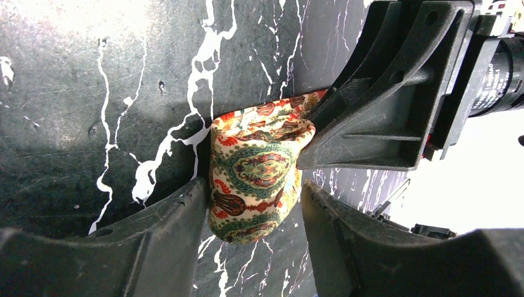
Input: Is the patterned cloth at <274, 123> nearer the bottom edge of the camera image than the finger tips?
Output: No.
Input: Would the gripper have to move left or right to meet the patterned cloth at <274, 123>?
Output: Right.
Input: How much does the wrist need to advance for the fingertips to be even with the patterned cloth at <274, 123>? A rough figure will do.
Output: 0.04 meters.
